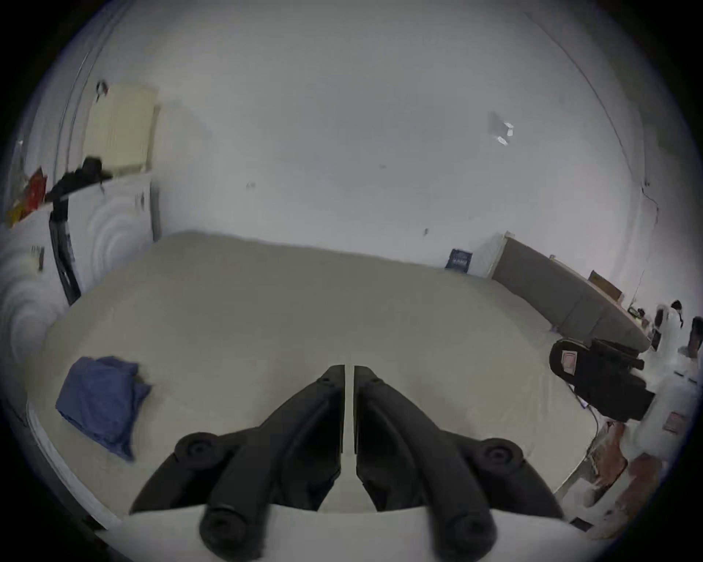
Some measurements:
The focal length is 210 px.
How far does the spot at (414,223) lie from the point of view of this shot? ~106.9 cm
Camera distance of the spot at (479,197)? ~102.7 cm
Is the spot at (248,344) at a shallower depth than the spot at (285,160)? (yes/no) yes
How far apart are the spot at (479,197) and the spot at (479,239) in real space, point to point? ~27.1 cm
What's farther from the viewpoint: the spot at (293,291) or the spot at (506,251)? the spot at (506,251)
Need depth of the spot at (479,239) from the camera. ~115.0 cm
